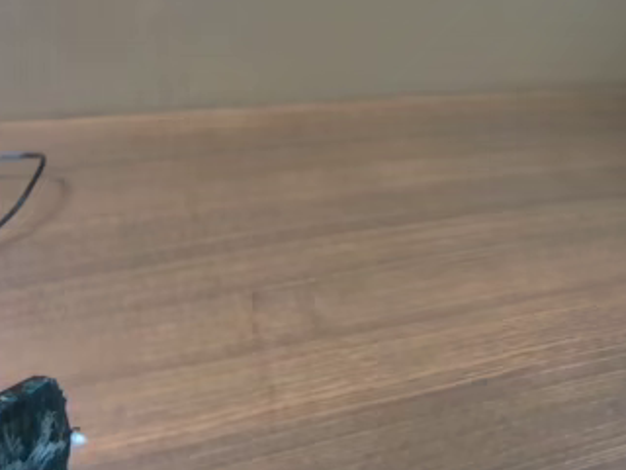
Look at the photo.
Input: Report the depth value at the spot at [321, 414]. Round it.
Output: 33 cm
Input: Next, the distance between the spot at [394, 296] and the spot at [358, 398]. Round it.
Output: 9 cm
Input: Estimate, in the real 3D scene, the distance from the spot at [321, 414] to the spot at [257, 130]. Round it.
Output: 33 cm
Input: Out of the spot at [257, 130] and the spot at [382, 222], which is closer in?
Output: The spot at [382, 222]
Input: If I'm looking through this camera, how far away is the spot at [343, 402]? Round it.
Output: 34 cm
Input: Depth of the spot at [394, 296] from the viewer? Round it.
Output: 40 cm
